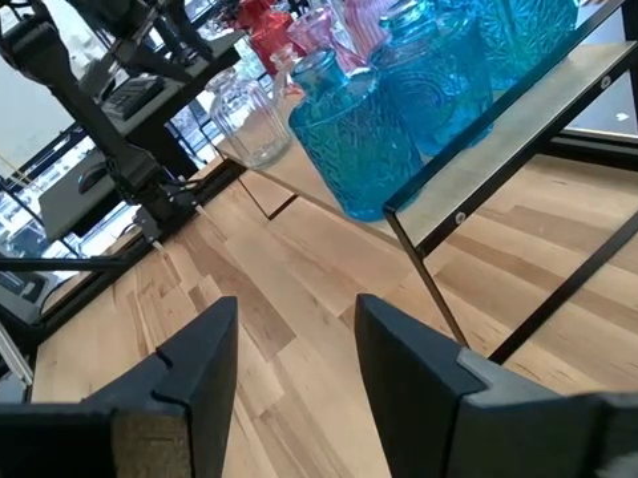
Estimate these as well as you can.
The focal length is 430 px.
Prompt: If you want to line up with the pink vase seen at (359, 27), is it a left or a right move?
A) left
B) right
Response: B

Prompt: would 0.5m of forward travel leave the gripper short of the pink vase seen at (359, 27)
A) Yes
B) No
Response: B

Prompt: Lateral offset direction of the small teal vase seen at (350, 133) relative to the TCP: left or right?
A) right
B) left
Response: A

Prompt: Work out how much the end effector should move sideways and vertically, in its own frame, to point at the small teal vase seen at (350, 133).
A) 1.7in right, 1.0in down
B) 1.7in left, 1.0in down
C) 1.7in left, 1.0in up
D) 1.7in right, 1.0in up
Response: D

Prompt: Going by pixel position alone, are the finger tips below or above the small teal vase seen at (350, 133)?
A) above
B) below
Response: B

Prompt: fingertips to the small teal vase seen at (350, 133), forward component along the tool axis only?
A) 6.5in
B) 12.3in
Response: A

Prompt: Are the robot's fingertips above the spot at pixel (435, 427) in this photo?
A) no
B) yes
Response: B

